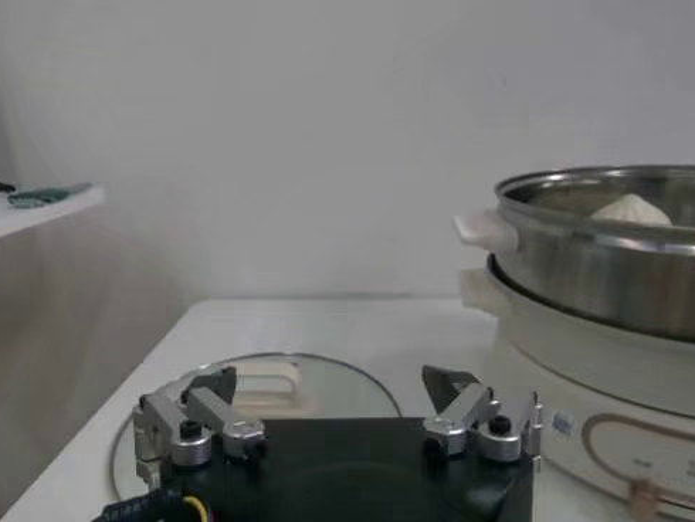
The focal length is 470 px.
- How much is the width of the handle seen at [487, 233]? Answer in a sentence.
- Measured across, the handle seen at [487, 233] comes to 1.8 inches.
